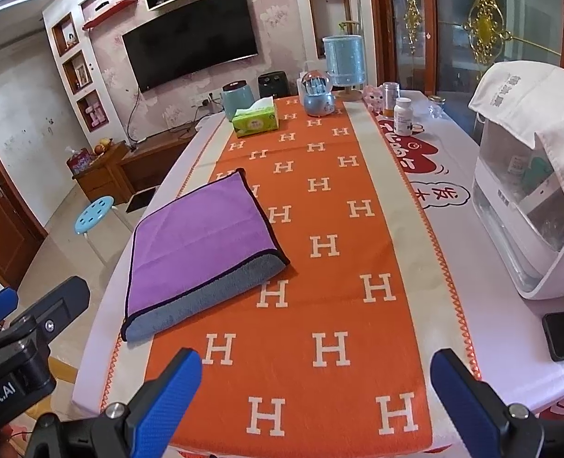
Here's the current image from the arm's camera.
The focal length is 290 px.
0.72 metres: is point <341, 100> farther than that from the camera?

Yep.

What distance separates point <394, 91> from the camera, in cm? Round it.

73

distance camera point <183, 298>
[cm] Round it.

41

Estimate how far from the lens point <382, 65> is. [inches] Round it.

59

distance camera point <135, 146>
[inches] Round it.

97

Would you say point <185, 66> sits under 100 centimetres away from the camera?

Nope.

